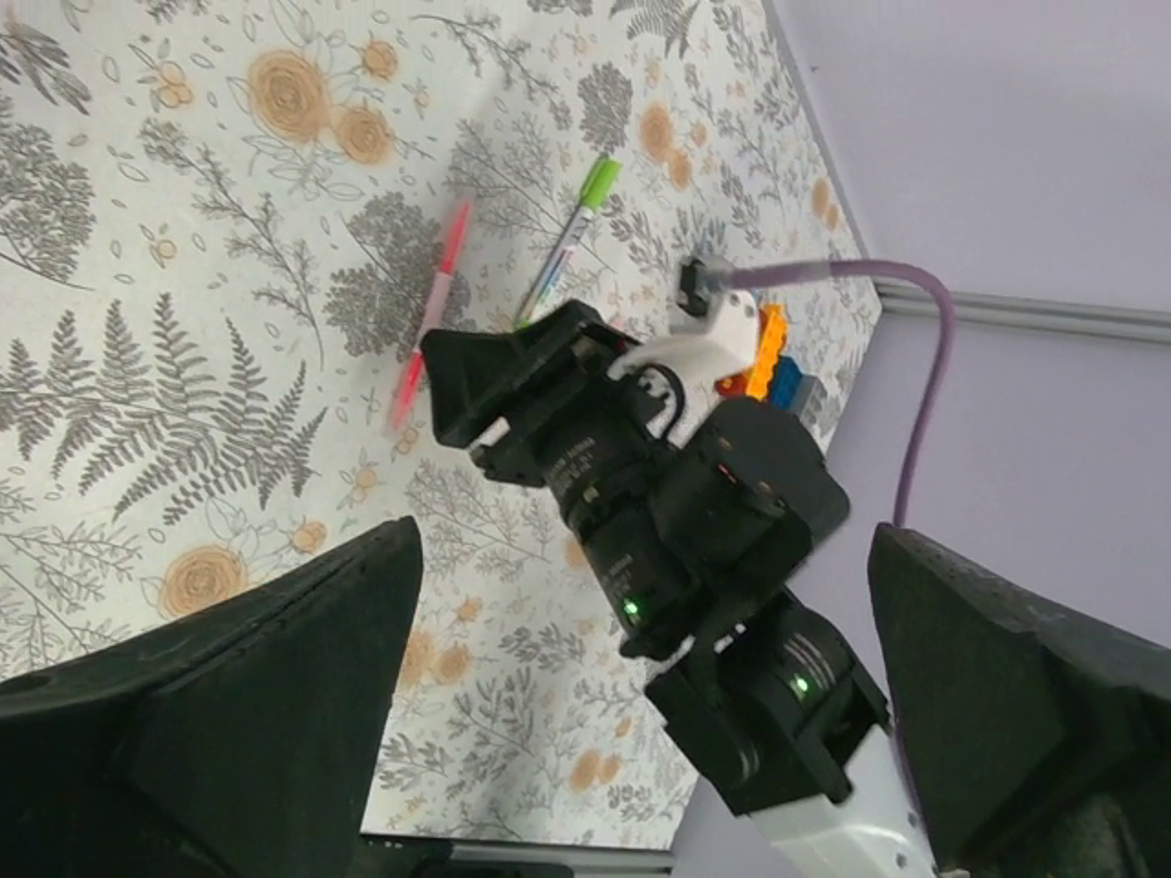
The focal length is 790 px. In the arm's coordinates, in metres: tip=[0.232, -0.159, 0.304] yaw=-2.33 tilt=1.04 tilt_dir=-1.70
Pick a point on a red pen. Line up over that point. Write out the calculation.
Red pen: pixel (461, 220)
Where the gripper would land: (54, 346)
Error right in the picture ≈ 0.213 m
Error up in the picture ≈ 0.039 m
Picture right, in the arm's axes = (cos(yaw), sin(yaw)) = (cos(-2.33), sin(-2.33)) = (-0.688, -0.725)
Picture up, in the arm's axes = (-sin(yaw), cos(yaw)) = (0.725, -0.688)
Move = error right × picture right + error up × picture up = 0.213 × (-0.688, -0.725) + 0.039 × (0.725, -0.688) = (-0.118, -0.181) m
New position = tip + move = (0.232, -0.159) + (-0.118, -0.181) = (0.114, -0.340) m
Length of the move = √((-0.118)² + (-0.181)²) = 0.216 m
Already lined up (within 0.02 m)? 0.216 ≥ 0.02, so no
